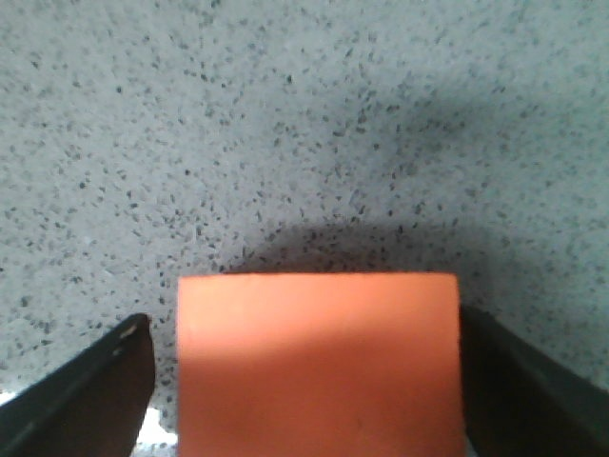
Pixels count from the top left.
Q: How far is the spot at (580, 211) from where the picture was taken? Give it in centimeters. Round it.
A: Roughly 17 centimeters.
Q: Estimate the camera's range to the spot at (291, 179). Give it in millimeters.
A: Roughly 165 millimeters.
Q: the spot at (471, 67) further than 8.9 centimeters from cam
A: Yes.
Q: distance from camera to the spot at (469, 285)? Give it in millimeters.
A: Roughly 163 millimeters.
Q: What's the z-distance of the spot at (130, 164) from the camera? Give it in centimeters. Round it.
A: Roughly 16 centimeters.
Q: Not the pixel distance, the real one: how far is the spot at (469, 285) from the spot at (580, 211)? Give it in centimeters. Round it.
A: Roughly 5 centimeters.
